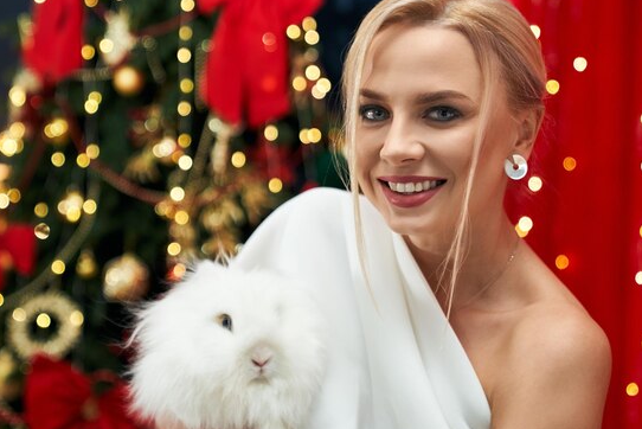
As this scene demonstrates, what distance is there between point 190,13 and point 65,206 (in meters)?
0.63

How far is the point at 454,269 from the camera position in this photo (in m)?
1.34

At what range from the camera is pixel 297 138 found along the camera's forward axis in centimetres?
278

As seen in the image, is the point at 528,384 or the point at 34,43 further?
the point at 34,43

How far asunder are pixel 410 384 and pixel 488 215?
0.28m

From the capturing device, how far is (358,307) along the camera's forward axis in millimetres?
1424

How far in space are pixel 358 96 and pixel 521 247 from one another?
1.26 feet

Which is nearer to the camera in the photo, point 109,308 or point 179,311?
point 179,311

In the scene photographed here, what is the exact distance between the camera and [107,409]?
2574 millimetres

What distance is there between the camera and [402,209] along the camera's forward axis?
132 cm

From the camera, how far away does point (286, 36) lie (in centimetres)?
261

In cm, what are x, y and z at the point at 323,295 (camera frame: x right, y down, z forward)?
(0, 12, 140)

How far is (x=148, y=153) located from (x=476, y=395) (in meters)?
1.45

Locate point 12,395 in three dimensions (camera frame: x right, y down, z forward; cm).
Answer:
(-88, 52, 271)

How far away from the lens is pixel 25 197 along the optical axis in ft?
8.85

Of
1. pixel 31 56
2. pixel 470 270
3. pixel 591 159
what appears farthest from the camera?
pixel 31 56

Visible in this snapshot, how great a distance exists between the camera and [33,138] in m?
2.70

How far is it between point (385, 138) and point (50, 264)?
159 centimetres

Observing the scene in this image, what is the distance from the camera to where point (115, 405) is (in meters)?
2.58

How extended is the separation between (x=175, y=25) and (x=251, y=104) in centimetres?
32

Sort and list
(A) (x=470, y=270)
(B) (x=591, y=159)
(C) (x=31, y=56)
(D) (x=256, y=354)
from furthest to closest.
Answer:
(C) (x=31, y=56) → (B) (x=591, y=159) → (A) (x=470, y=270) → (D) (x=256, y=354)

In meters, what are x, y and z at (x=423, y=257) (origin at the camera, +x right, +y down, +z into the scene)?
(0.16, 0.07, 1.51)
